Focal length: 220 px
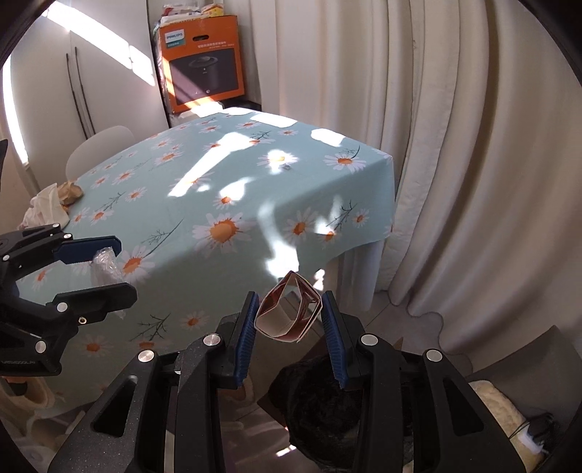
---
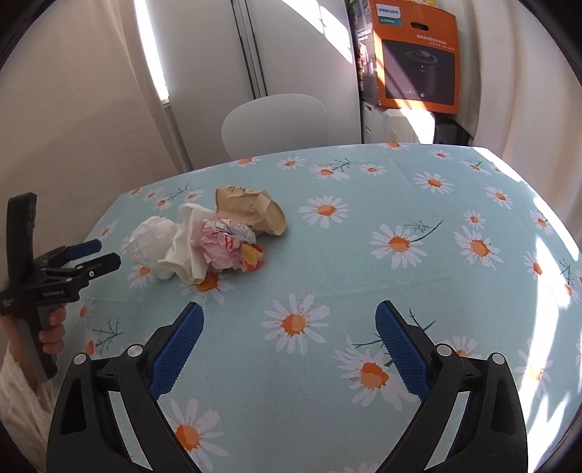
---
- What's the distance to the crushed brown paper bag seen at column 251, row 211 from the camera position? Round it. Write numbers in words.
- Twenty-three centimetres
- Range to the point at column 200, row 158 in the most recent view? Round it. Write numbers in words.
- One hundred seventeen centimetres
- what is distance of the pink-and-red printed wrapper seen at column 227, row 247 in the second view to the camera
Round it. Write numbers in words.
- Nineteen centimetres
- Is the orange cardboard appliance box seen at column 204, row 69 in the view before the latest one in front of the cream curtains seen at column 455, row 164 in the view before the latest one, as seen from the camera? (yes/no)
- No
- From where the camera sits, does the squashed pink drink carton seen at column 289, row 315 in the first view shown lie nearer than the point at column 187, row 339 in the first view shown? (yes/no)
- Yes
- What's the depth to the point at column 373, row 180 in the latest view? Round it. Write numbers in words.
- Thirty centimetres
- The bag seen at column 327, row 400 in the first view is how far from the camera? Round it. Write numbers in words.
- Forty-two centimetres
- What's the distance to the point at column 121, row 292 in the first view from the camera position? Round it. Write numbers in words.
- Ten centimetres
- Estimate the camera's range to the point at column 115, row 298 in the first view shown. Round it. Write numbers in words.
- Ten centimetres
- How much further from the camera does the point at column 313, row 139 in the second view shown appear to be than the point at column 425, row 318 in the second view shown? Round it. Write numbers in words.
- Fifty-nine centimetres
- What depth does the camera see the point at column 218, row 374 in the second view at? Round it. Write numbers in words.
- Fifteen centimetres
